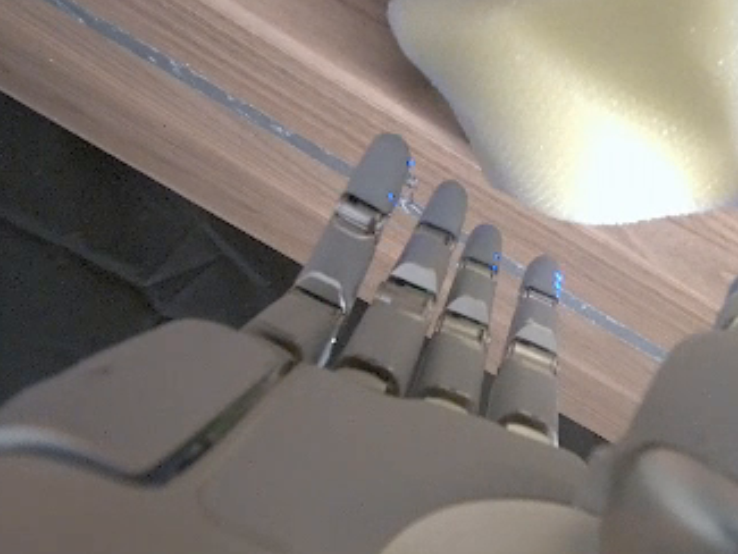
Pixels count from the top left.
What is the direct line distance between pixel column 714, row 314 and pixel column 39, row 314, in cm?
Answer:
55.0
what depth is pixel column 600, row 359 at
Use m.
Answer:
0.323
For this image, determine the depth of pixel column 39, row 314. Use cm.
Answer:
53.1
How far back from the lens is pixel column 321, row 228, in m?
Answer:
0.410
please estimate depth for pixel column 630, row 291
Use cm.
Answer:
22.9
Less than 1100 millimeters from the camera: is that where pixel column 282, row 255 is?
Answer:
Yes.
